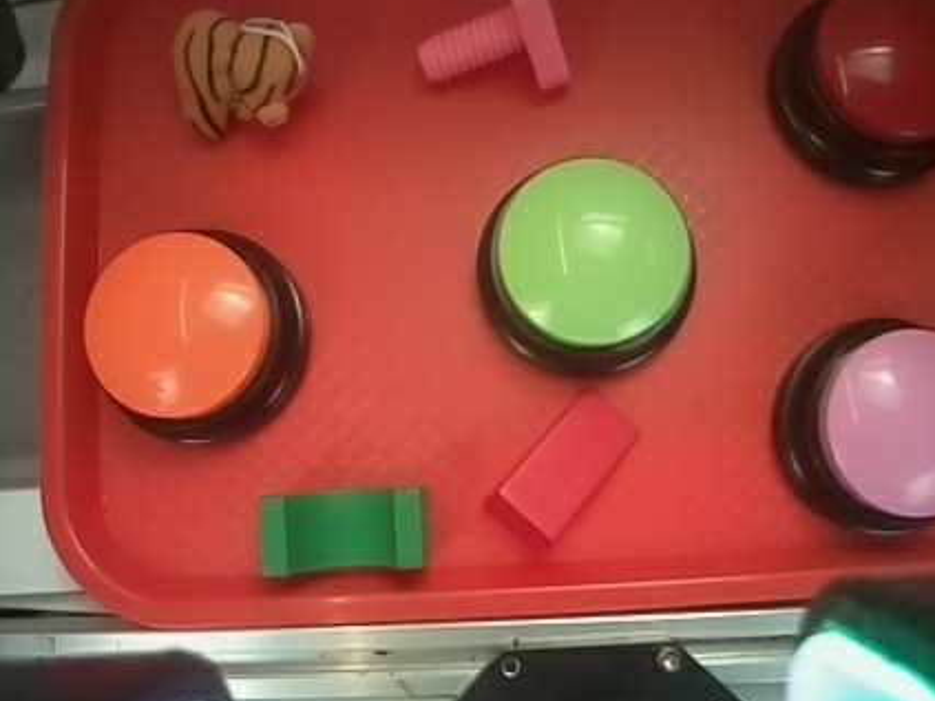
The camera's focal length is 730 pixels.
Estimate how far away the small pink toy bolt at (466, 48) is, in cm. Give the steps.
Actual size ≈ 5.6 cm
Edge pixels: (420, 62), (554, 23)
Size in pixels = √((554 - 420)² + (62 - 23)²) = 140 px
Depth = focal length · actual size / size in pixels = 730 · 5.6 / 140 = 29.2 cm
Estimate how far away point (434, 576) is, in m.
0.286
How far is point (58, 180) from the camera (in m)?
0.288
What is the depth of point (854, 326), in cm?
29.1
